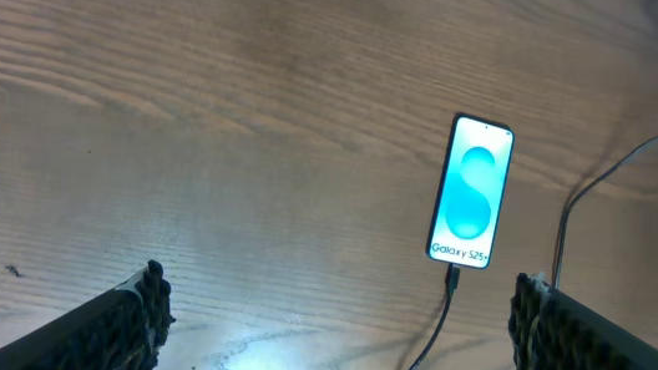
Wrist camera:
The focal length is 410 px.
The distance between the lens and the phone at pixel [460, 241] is 0.438 meters.
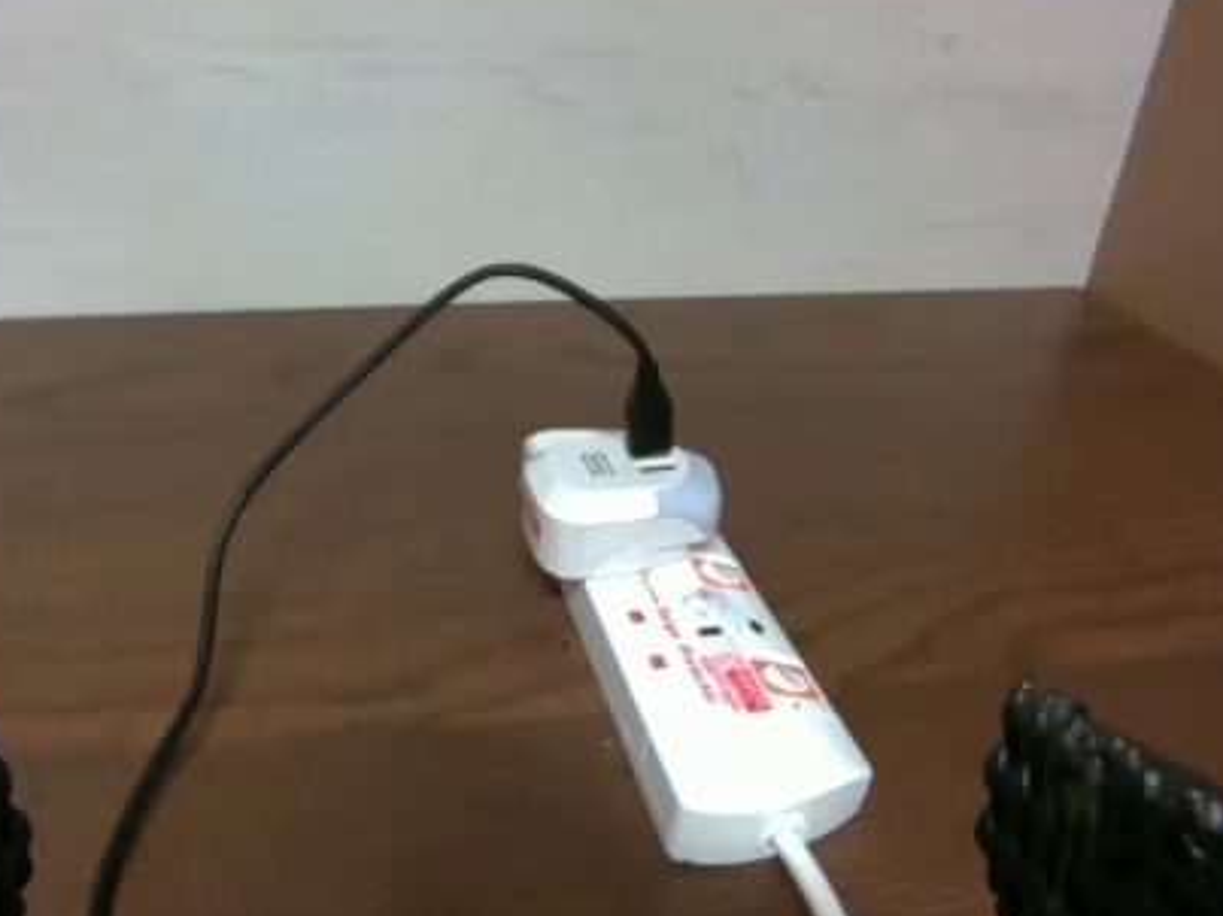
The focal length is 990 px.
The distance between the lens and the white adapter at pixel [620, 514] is 0.341 meters.
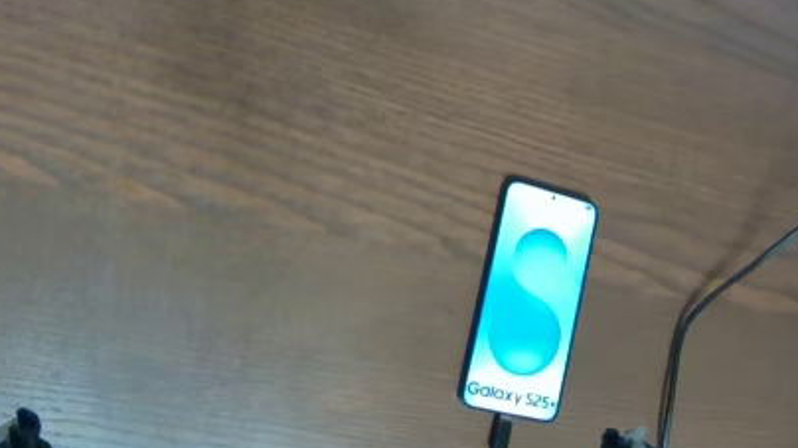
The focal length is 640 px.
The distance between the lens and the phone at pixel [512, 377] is 0.438 meters.
